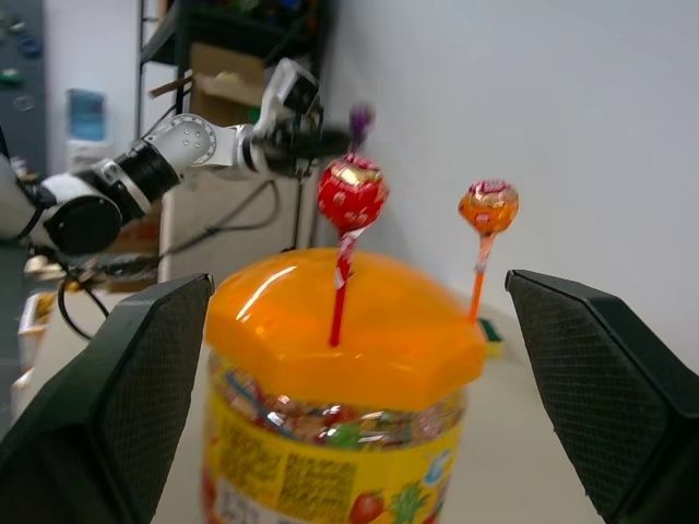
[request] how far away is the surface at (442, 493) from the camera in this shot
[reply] 20.5 cm
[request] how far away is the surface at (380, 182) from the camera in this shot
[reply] 15.6 cm
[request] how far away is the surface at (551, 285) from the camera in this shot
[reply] 8.5 cm
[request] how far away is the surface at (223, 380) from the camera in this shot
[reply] 19.7 cm
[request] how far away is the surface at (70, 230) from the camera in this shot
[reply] 39.5 cm
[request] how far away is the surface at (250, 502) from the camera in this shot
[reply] 18.6 cm
